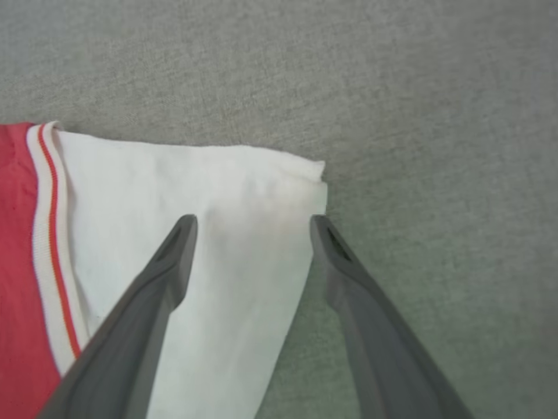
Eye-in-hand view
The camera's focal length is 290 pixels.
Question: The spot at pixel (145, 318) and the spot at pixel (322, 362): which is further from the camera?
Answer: The spot at pixel (322, 362).

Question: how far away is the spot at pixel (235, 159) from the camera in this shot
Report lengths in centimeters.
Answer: Roughly 12.7 cm.

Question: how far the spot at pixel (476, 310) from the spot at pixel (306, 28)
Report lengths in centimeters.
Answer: Roughly 14.2 cm.

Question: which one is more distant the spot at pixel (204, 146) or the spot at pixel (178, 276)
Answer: The spot at pixel (204, 146).

